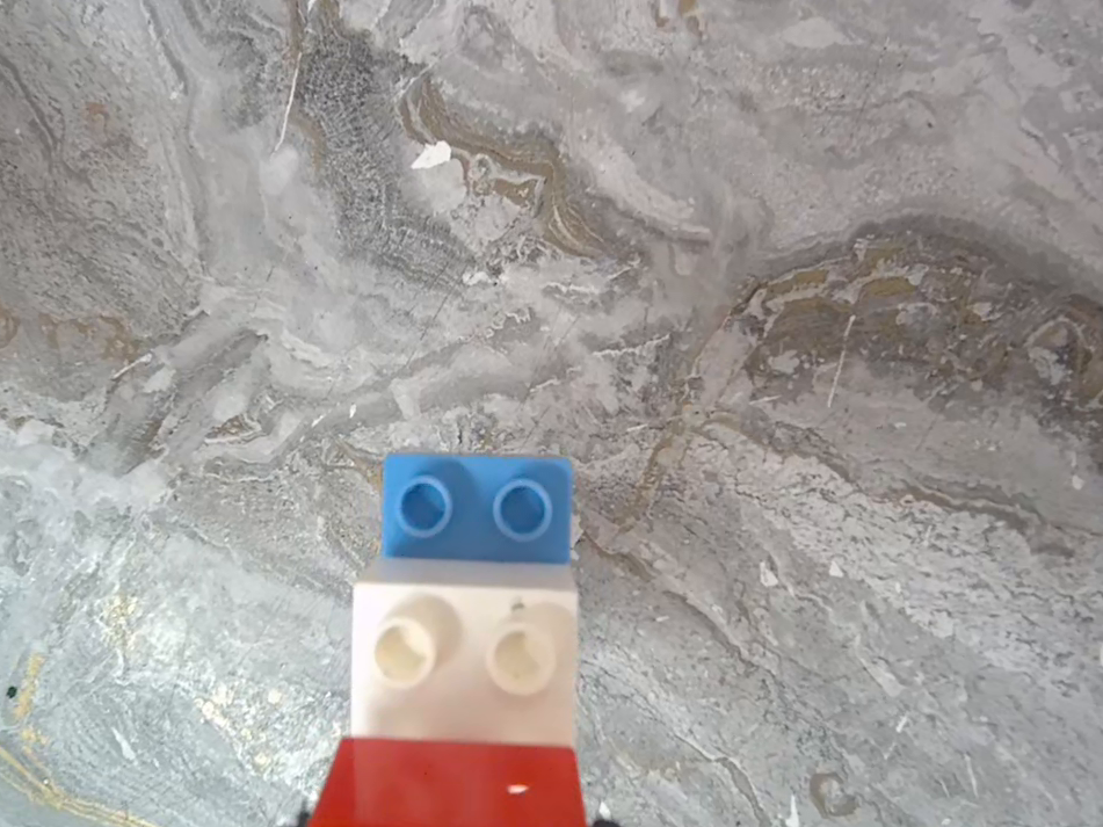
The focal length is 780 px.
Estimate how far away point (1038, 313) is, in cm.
22.7
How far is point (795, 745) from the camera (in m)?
0.24
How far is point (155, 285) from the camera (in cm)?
25.9
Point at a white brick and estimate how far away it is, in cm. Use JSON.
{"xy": [463, 629], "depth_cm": 10.3}
